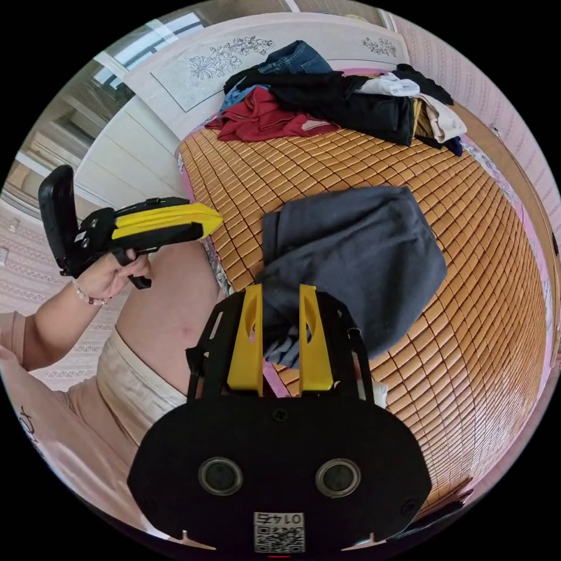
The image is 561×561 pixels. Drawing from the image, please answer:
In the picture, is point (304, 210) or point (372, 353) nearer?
point (372, 353)

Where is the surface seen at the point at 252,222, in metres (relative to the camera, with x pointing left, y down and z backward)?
(0.029, -0.066, -0.163)

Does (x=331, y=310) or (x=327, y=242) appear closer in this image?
(x=331, y=310)

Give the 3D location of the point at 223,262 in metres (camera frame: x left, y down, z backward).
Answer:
(0.059, -0.024, -0.164)

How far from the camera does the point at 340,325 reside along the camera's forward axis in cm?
8.1

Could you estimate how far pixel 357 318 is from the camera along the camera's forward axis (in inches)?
4.90

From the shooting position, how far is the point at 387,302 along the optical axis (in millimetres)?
119

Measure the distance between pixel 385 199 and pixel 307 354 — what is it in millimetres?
163

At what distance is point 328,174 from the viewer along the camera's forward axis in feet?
0.504

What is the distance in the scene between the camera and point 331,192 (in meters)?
0.146

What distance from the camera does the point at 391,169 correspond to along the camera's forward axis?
0.458ft

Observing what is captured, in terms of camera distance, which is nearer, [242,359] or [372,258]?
[242,359]

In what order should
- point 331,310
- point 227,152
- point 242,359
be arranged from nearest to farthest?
point 242,359 < point 331,310 < point 227,152

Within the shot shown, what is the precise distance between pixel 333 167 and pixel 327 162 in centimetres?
1.1

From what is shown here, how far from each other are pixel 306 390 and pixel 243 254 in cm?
13.3

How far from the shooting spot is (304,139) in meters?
0.175

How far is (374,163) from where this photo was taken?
14.6cm

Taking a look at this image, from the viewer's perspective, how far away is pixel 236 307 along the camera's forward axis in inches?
3.68

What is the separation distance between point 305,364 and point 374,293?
0.311 ft

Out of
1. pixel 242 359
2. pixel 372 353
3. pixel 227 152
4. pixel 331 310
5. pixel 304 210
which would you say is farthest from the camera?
pixel 227 152

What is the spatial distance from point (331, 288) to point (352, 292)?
1.8 centimetres

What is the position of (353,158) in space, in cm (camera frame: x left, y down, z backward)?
(-9.0, -15.5, -15.2)

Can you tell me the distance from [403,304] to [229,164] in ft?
0.898
